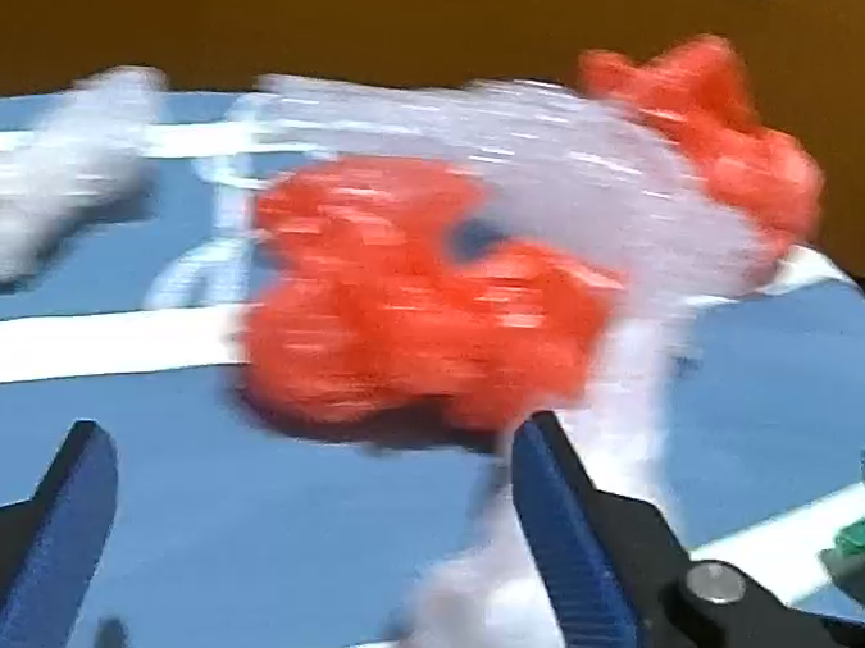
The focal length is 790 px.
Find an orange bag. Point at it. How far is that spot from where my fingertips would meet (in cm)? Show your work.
Where the fingertips would meet: pixel (316, 436), depth ≈ 13.1 cm
Orange bag: pixel (372, 319), depth ≈ 21.2 cm
Ahead = object depth - fingertip depth = 21.2 - 13.1 = 8.1 cm
Right of the fingertips ≈ 1.5 cm
Down from the fingertips ≈ -1.1 cm
Distance = √(ahead² + right² + down²) = √(8.1² + 1.5² + (-1.1)²) = 8.3 cm
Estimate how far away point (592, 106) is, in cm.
22.6
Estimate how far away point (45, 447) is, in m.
0.21
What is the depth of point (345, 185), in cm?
22.0
